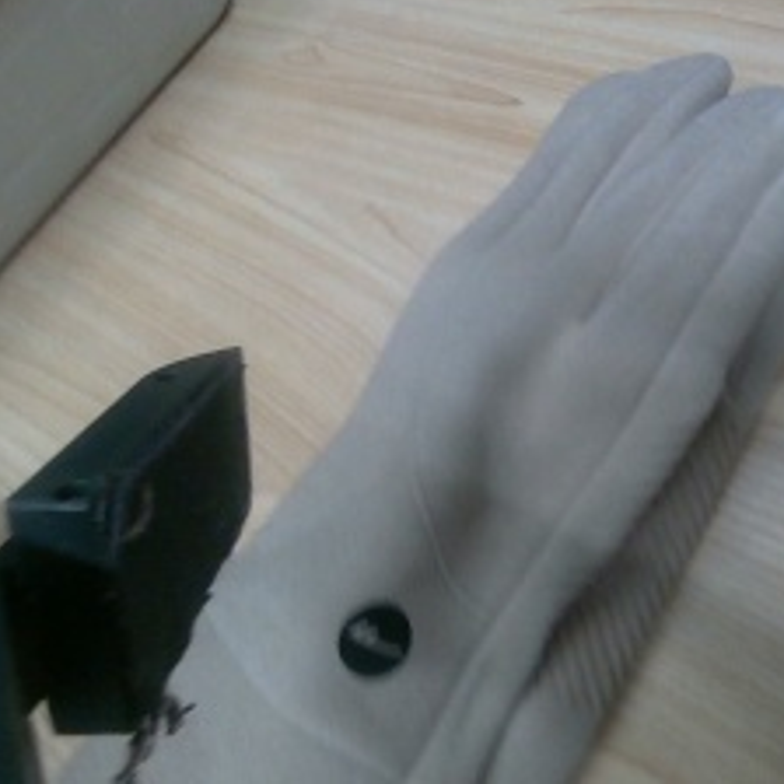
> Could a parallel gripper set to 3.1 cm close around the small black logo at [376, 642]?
Yep
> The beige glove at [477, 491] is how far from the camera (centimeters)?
Roughly 16.1 cm
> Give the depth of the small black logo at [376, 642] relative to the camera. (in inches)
Roughly 5.9 in
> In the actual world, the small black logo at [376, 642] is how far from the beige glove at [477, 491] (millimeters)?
Roughly 36 mm
